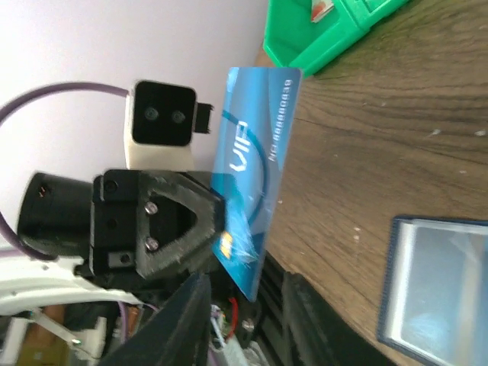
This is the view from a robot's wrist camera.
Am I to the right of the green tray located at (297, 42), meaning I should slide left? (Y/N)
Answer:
N
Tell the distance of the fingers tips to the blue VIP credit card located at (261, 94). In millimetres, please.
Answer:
68 millimetres
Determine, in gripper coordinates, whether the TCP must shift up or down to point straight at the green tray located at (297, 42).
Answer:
up
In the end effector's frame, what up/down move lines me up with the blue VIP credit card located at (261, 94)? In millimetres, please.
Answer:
up by 55 millimetres
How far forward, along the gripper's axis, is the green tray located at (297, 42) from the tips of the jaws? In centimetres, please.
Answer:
40.0 centimetres
